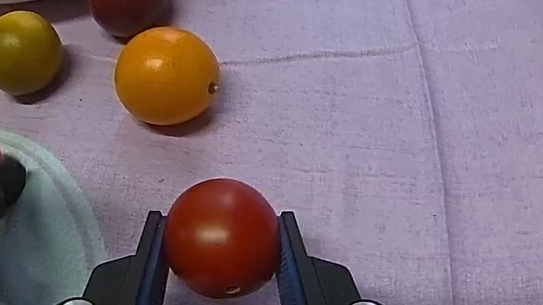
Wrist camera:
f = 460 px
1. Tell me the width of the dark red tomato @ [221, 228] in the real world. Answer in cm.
2.7 cm
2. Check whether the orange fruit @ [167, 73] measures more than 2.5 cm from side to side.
Yes
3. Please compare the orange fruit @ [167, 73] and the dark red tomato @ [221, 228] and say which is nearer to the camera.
The dark red tomato
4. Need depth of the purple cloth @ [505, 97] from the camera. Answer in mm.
159 mm
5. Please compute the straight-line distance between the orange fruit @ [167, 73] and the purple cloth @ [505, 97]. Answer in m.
0.132 m
